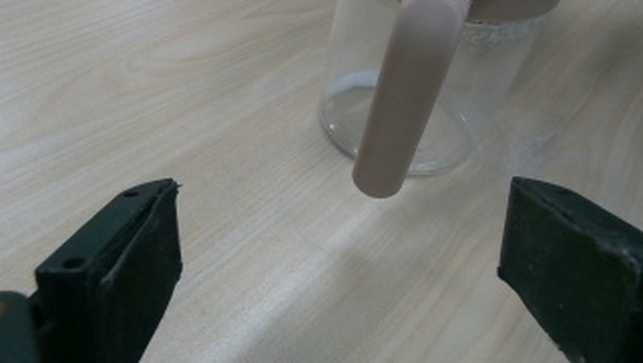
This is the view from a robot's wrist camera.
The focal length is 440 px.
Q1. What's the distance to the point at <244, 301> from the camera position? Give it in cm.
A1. approximately 14.7 cm

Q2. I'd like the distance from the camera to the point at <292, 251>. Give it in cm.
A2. approximately 16.2 cm

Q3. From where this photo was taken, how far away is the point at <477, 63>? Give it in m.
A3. approximately 0.157 m

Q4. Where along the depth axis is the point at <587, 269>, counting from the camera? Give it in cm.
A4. approximately 7.3 cm

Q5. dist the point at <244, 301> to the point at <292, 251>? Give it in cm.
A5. approximately 2.6 cm

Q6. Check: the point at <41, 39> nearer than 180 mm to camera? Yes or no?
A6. no

